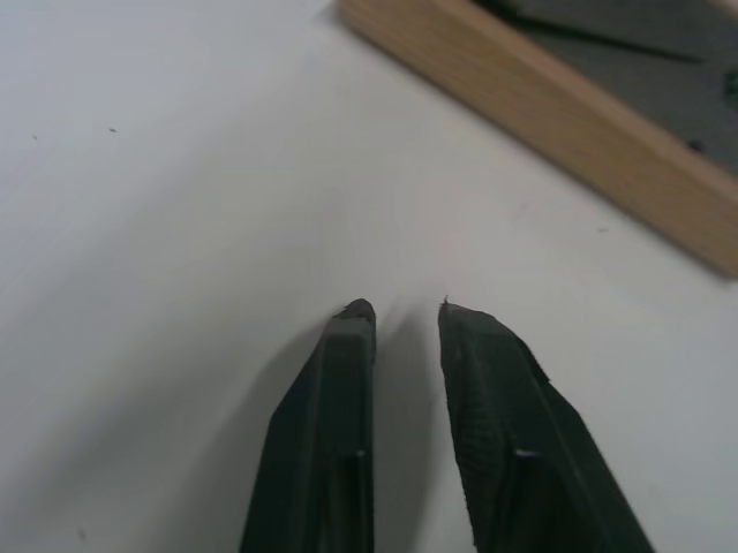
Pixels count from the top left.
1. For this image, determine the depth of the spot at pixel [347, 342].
Around 3.1 inches.
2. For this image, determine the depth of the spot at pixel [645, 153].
Around 4.9 inches.
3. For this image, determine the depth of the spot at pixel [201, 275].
Around 4.0 inches.
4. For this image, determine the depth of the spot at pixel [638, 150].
Around 4.9 inches.
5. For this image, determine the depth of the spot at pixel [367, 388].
Around 2.7 inches.
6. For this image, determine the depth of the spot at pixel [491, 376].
Around 2.8 inches.
